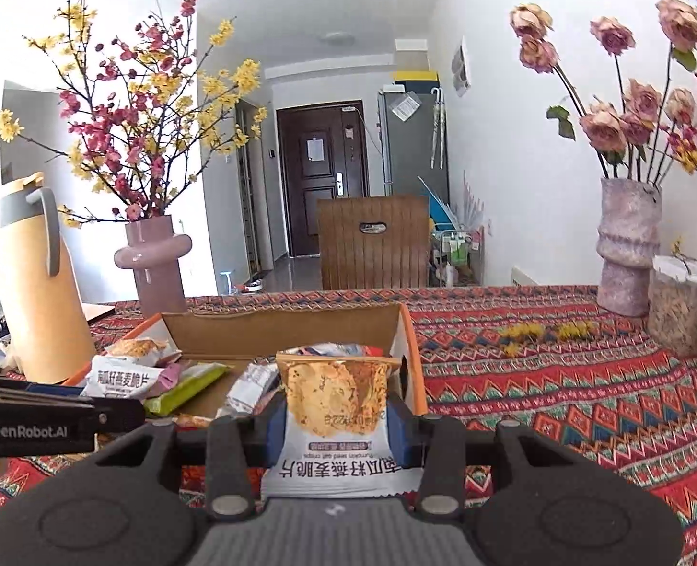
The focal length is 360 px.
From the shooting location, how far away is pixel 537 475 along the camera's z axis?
2.22 inches

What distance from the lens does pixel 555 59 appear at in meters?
0.413

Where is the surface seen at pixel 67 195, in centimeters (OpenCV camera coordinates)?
(-264.3, -91.6, 254.3)

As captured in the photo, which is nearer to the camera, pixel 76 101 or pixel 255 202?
pixel 76 101

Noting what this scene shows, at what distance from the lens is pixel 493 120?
156.0cm

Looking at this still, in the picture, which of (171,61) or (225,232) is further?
(225,232)

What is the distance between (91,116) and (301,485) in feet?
1.817

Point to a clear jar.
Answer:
[679,306]

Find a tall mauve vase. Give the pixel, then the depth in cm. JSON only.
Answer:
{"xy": [628, 248], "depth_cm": 45.8}

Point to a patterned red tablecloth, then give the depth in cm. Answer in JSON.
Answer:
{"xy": [552, 392], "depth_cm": 31.5}

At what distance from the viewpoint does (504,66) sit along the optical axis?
1267 mm

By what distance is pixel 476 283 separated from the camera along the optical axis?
211.3 centimetres

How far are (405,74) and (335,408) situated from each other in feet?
11.087

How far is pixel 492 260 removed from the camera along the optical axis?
182.1 cm

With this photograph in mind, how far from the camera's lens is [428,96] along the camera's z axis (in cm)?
273.5

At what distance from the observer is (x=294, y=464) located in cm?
10.7

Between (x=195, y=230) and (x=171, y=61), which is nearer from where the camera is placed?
(x=171, y=61)

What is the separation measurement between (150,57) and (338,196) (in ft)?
14.320

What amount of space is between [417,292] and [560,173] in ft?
2.442

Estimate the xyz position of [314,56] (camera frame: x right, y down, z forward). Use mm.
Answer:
(-396, -2857, 3799)
